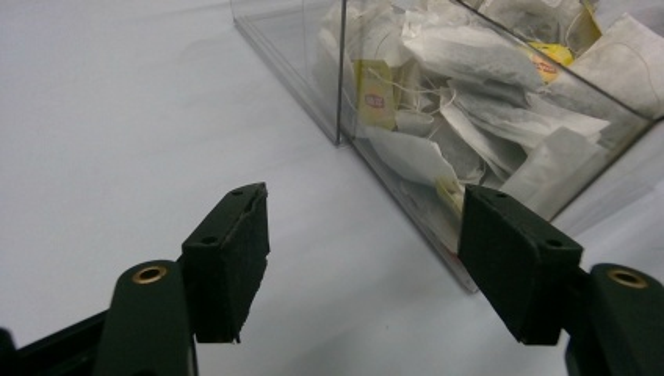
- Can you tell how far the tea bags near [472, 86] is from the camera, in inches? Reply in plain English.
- About 5.4 inches.
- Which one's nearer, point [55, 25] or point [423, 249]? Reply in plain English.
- That would be point [423, 249].
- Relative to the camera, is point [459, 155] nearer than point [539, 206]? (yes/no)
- No.
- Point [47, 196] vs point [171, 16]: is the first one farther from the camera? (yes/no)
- No.
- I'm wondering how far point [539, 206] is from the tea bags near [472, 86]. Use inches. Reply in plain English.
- Best guess: 2.1 inches.
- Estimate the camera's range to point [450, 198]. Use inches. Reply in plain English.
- That's 5.4 inches.
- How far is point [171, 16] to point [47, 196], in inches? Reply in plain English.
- About 8.5 inches.
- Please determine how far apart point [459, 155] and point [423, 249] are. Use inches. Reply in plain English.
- I'd say 1.9 inches.
